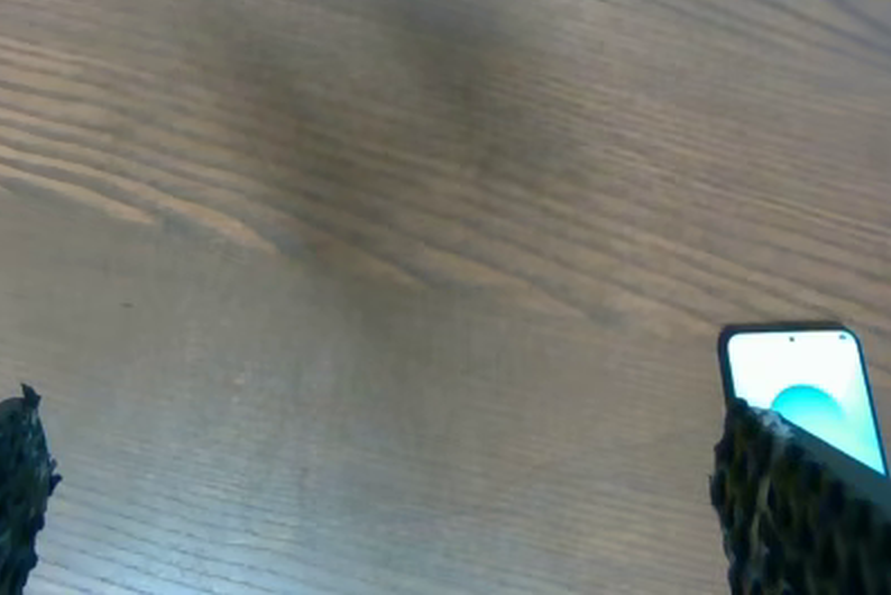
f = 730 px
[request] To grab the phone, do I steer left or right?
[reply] right
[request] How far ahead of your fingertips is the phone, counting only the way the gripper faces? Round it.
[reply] 22 cm
